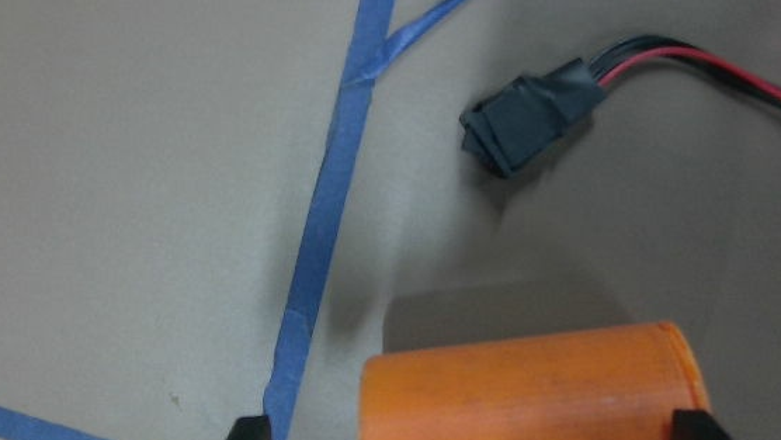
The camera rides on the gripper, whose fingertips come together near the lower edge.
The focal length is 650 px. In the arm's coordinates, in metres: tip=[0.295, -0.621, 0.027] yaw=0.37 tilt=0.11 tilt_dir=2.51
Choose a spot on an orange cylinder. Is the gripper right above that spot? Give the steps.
Orange cylinder: at (524, 436)
Going straight down, the gripper lands at: (466, 427)
Gap right in the image ~ 0.013 m
Gap up in the image ~ 0.003 m
Image right, in the arm's axes = (cos(yaw), sin(yaw)) = (cos(0.37), sin(0.37)) = (0.932, 0.362)
Image up, in the arm's axes = (-sin(yaw), cos(yaw)) = (-0.362, 0.932)
Move = gap right * image right + gap up * image up = 0.013 * (0.932, 0.362) + 0.003 * (-0.362, 0.932) = (0.011, 0.008) m
Goal = tip + move = (0.295, -0.621) + (0.011, 0.008) = (0.306, -0.613) m
Length of the move = sqrt(0.011**2 + 0.008**2) = 0.014 m
Lined up (within 0.02 m)? 0.014 < 0.02, so yes
